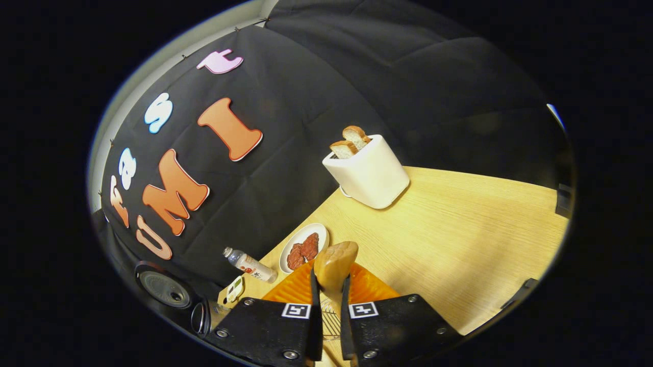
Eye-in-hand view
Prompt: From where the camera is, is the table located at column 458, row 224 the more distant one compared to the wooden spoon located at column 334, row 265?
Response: yes

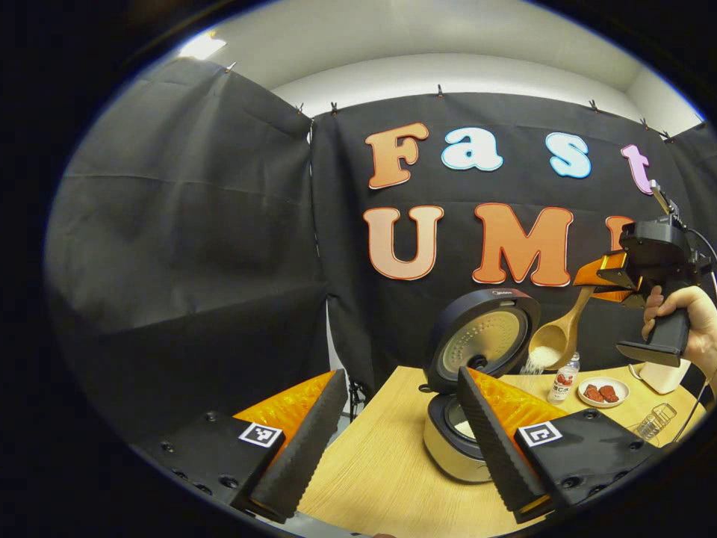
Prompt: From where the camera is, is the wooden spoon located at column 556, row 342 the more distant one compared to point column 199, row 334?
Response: no

